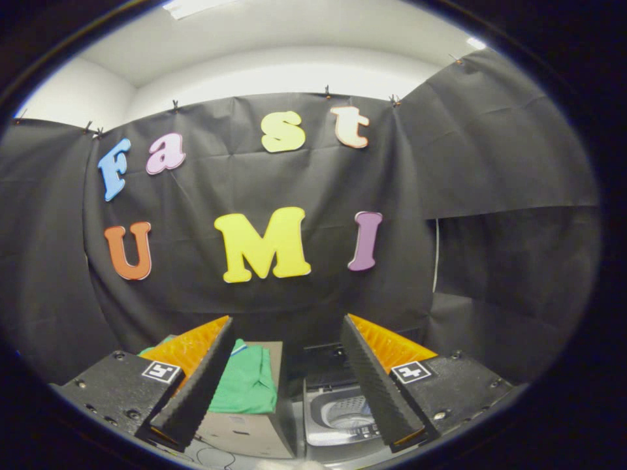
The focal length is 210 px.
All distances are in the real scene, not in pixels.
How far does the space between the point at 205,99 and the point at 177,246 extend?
2.736 ft

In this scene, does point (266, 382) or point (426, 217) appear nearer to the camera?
point (266, 382)

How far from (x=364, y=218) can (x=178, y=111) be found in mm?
1086

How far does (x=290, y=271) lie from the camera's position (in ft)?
2.708

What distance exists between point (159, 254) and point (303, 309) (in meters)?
0.690

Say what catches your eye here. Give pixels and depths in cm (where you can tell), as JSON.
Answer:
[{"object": "white cable", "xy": [436, 254]}, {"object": "green garment", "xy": [246, 382], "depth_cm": 31.4}, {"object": "small grey washing machine", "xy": [336, 418]}, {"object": "cardboard box", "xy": [251, 431]}]

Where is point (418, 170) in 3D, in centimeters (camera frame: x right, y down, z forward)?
(50.4, -34.8, 85.7)

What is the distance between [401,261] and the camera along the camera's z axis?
908 millimetres

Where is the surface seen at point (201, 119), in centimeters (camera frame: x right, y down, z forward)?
(-50.0, -62.4, 72.8)

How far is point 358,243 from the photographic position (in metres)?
0.878

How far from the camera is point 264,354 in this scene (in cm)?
44.9

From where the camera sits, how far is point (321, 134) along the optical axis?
0.839m

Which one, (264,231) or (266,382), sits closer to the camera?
(266,382)

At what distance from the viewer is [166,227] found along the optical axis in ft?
2.386

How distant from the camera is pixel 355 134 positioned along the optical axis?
2.830 ft

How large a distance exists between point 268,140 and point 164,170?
0.485 meters

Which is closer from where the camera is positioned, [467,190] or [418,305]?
[467,190]

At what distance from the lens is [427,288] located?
0.858m
